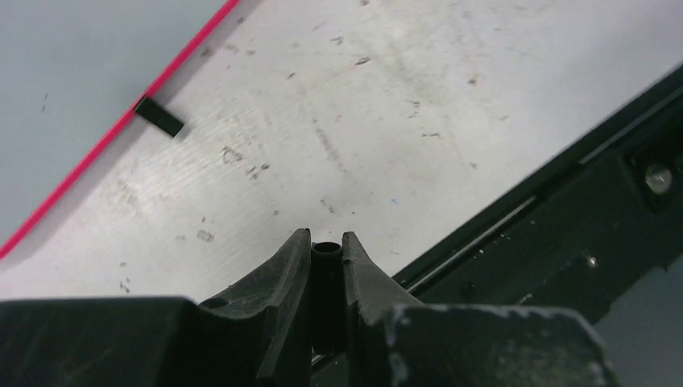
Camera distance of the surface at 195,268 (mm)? Roughly 246mm from the viewpoint.
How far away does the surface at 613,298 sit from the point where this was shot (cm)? The depth is 33.6cm.
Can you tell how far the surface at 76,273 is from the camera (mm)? It's about 228mm away.
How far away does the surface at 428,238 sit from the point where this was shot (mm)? It's about 288mm away.
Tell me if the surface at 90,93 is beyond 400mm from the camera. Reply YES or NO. NO
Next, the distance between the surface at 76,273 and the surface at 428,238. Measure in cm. Best guess: 25.6cm.
